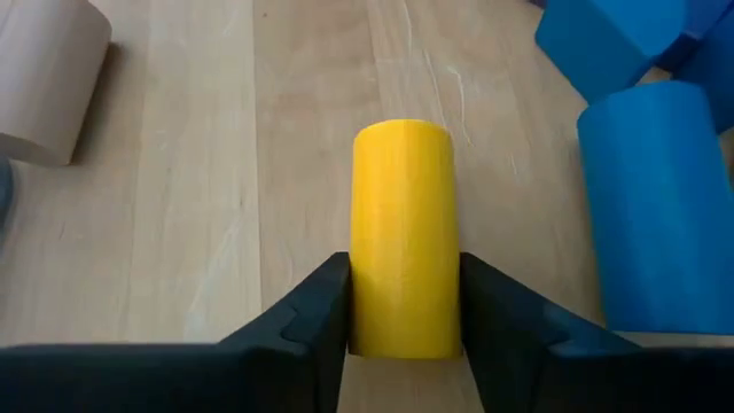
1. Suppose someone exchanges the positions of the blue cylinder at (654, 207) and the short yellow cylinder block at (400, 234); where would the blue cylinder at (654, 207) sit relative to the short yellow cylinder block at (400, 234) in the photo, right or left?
Left.
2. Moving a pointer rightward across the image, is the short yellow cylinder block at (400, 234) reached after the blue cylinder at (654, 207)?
No.
